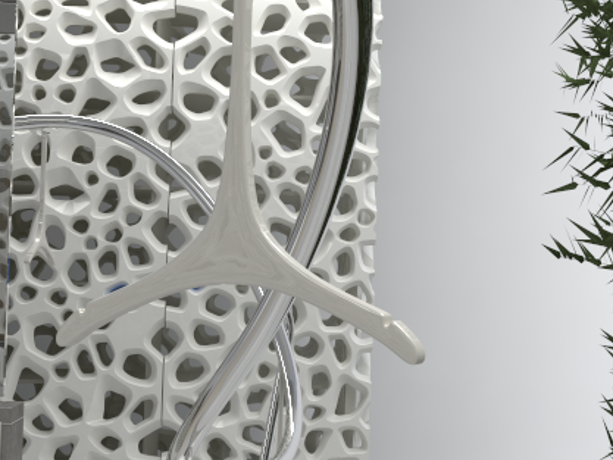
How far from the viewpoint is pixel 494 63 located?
28.6 feet

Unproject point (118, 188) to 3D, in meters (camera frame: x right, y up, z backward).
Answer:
(-0.89, 0.19, -6.34)

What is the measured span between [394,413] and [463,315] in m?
0.80

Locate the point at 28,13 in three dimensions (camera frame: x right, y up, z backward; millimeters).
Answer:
(-1301, 1017, -6351)

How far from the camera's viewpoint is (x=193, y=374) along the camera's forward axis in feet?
23.3

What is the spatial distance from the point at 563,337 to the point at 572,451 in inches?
30.6

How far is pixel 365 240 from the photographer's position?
6.36 m

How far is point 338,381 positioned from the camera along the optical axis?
635cm

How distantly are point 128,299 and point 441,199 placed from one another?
7.36 meters

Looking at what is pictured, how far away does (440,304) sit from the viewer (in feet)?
28.3

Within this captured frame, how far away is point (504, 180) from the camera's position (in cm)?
868

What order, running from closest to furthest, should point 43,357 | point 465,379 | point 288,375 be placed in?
1. point 288,375
2. point 43,357
3. point 465,379

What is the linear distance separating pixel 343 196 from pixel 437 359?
73.3 inches

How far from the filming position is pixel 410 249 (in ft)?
28.4

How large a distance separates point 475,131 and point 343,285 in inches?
106

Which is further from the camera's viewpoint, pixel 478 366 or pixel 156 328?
pixel 478 366

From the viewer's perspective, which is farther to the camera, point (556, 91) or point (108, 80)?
point (556, 91)

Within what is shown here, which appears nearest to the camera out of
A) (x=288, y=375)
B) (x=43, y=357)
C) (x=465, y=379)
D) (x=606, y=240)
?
(x=606, y=240)

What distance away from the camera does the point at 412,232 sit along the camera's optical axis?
864cm

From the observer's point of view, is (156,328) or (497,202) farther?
(497,202)

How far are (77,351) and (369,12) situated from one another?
15.4 feet

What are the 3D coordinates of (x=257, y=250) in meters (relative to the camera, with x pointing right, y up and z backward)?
(-0.05, -0.02, -1.33)

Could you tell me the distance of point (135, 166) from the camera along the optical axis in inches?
250
